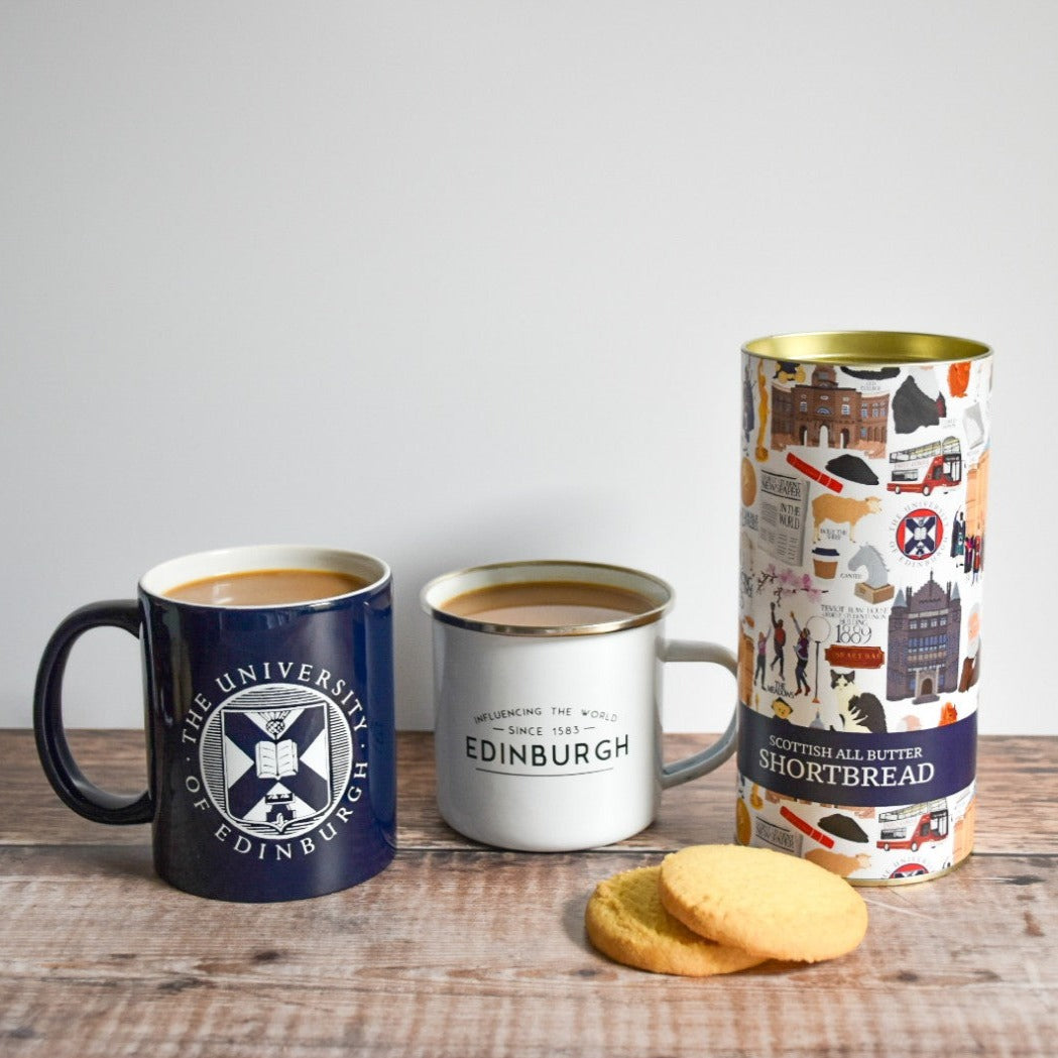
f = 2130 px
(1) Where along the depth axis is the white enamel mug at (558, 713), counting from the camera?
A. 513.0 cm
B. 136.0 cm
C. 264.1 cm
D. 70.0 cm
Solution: D
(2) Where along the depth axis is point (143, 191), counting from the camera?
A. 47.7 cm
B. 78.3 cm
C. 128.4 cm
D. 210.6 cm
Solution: B
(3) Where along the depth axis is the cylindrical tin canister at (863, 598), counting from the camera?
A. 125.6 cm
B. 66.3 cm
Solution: B
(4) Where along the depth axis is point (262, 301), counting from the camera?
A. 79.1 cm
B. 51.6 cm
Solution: A
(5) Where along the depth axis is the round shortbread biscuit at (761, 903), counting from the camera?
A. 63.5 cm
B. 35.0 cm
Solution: A
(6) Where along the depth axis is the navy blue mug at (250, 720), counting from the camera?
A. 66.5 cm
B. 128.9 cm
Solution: A
